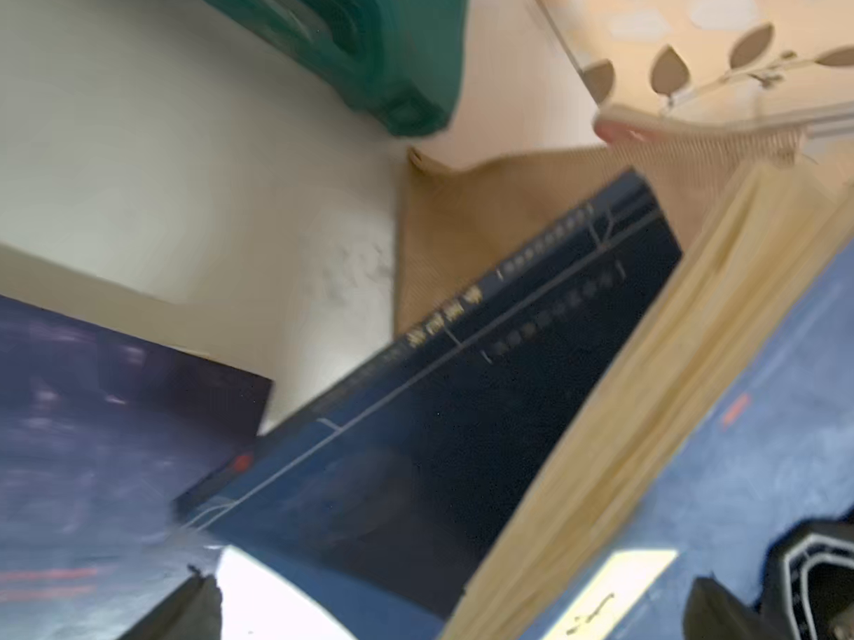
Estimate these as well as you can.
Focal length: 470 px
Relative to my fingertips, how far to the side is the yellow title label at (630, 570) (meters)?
About 0.044 meters right, I think.
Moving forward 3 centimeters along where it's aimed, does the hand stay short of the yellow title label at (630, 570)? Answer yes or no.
no
